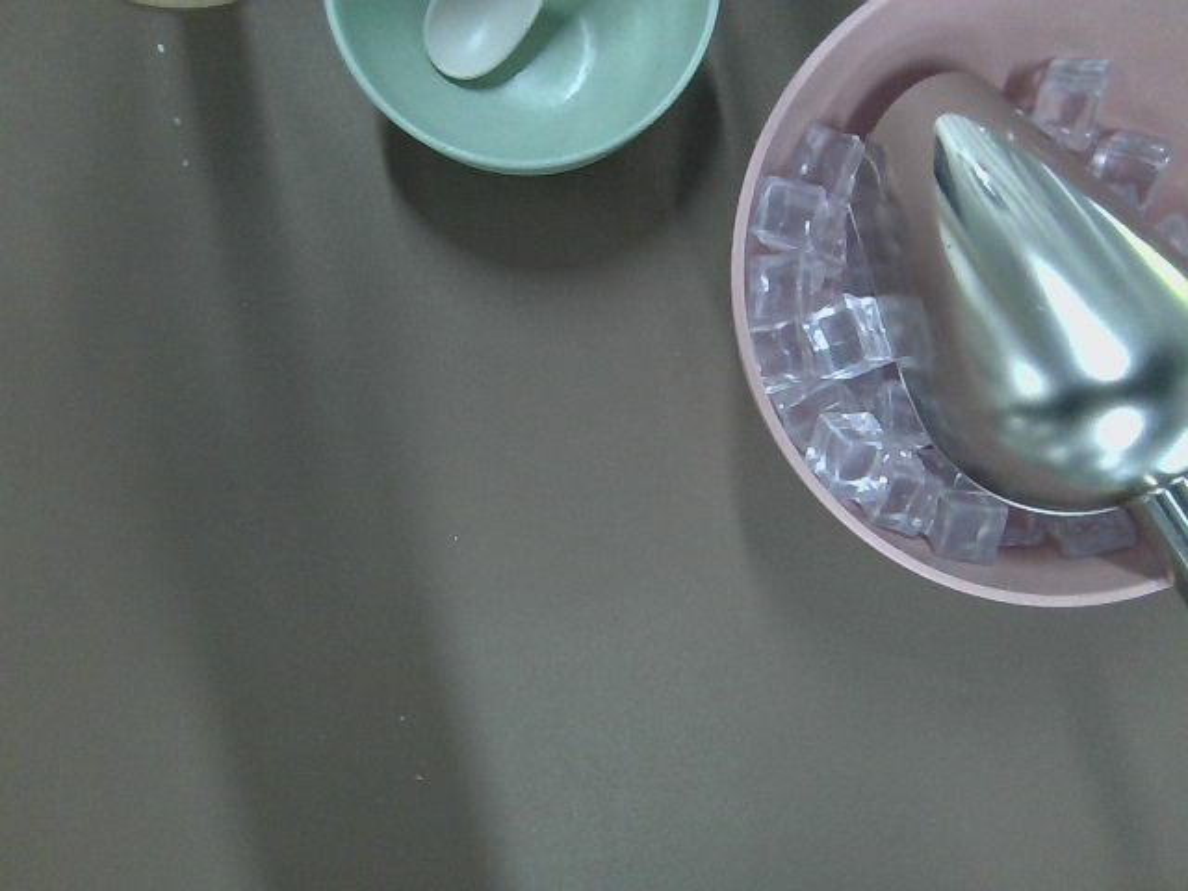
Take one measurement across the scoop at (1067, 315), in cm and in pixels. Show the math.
Physical span: about 9.0 cm
Opposite edges: (943, 450), (1147, 229)
Apparent span = sqrt((1147 - 943)^2 + (450 - 229)^2) = 301 px
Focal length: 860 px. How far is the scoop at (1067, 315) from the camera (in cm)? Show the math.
Depth = focal length * physical span / apparent span = 860 * 9.0 / 301 = 25.7 cm
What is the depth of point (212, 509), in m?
0.34
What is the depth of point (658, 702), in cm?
34.8
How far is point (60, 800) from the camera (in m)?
0.34
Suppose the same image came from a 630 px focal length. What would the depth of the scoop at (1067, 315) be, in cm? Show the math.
Depth = focal length * physical span / apparent span = 630 * 9.0 / 301 = 18.8 cm
